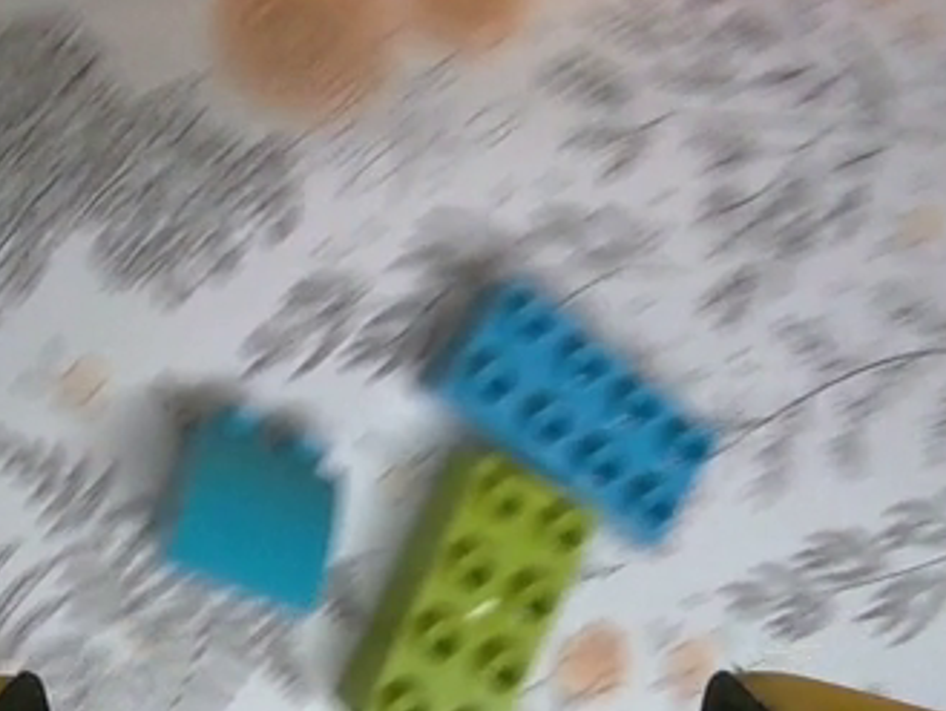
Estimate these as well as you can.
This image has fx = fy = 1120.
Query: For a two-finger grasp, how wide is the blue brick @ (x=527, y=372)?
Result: ~3.2 cm
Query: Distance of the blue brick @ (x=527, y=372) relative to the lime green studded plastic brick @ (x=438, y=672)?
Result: ~6.6 cm
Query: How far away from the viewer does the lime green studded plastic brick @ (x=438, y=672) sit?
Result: ~23.6 cm
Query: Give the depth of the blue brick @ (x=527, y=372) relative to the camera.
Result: ~24.4 cm
